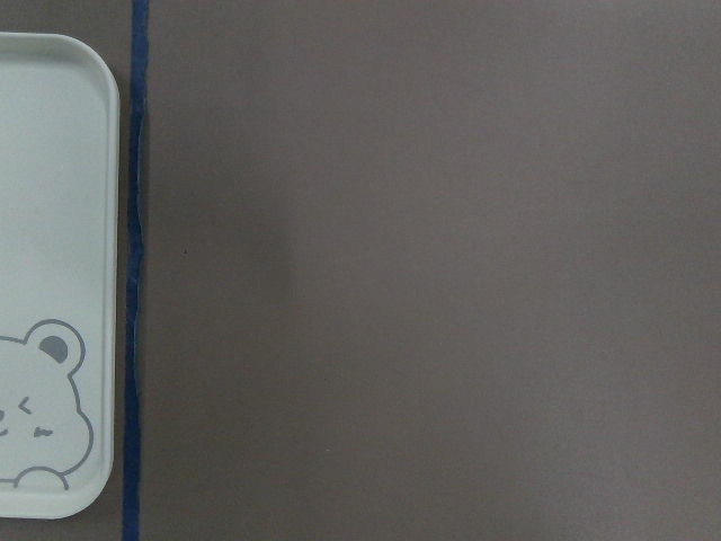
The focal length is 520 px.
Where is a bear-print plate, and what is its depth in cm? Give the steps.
Position in the image: (56, 225)
Endpoints: (60, 35), (60, 517)
Apparent span = 517 - 35 = 482 px
Actual span ~ 27.0 cm
Depth = focal length * actual span / apparent span = 520 * 27.0 / 482 = 29.1 cm
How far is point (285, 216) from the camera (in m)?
0.304
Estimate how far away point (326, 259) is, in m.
0.306
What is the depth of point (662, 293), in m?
0.314
